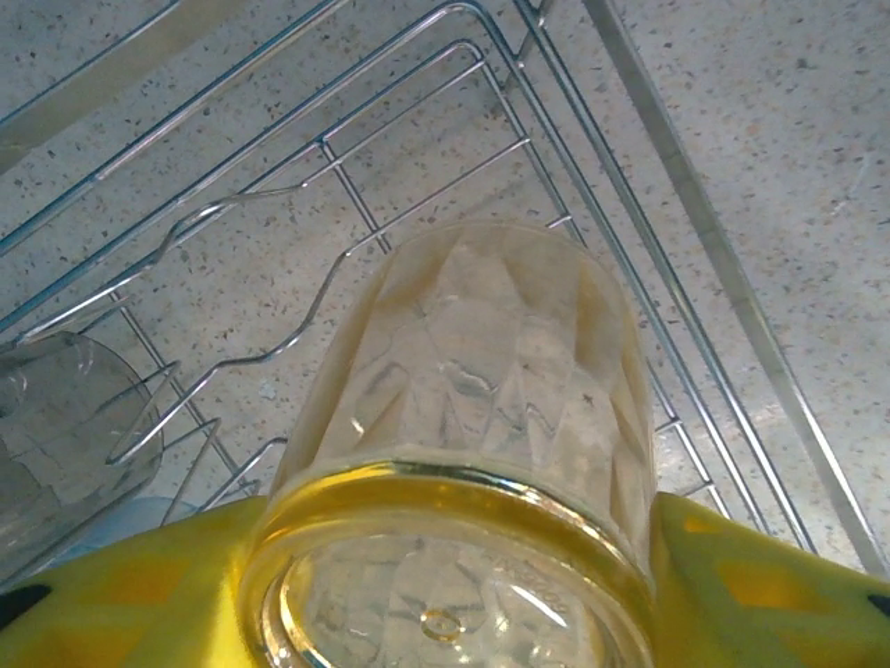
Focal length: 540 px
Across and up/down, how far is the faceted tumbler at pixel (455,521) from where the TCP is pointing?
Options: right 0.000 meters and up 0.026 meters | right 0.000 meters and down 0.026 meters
right 0.000 meters and up 0.026 meters
